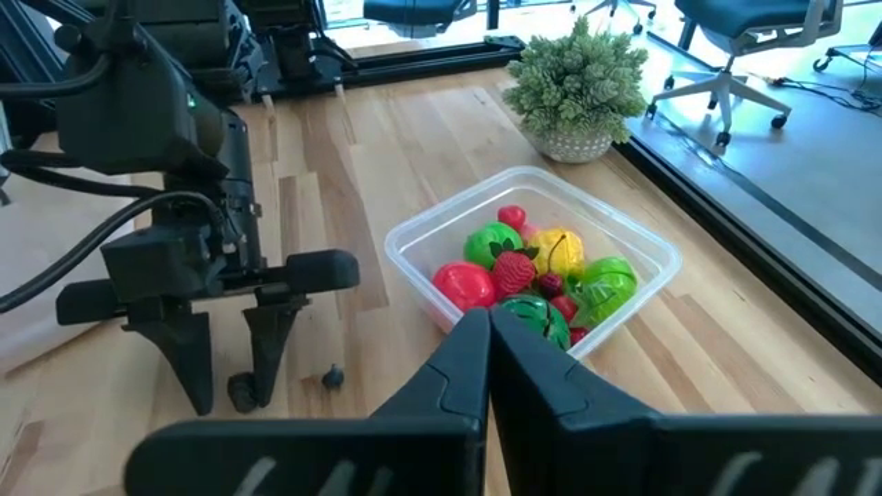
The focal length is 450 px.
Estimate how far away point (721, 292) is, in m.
0.387
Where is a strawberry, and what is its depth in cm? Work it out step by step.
Location: (513, 274)
Opposite edges: (492, 269), (533, 267)
Span in pixels = √((533 − 492)² + (269 − 267)²) = 41 px
Actual span ≈ 3.3 cm
Distance = focal length × actual span / span in pixels = 450 × 3.3 / 41 = 36.2 cm
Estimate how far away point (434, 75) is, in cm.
73.9
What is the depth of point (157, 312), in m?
0.249
